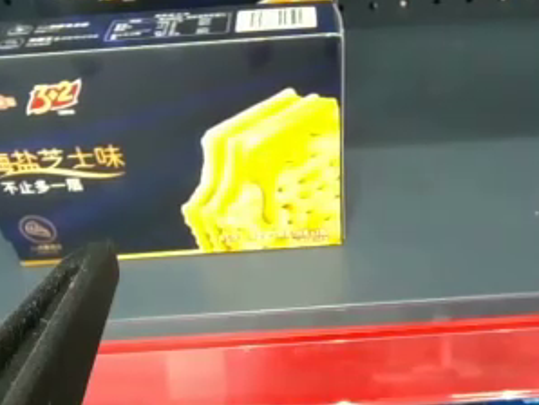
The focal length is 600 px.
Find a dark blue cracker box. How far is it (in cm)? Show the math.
Pixel: (156, 136)
Edges: (128, 15), (142, 255)
Apparent span = √((142 − 128)² + (255 − 15)²) = 240 px
Physical span ≈ 10.6 cm
Distance from the camera = focal length × physical span ÷ apparent span = 600 × 10.6 ÷ 240 = 26.5 cm
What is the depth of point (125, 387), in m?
0.270
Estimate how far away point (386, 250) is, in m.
0.287
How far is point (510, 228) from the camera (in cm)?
29.4
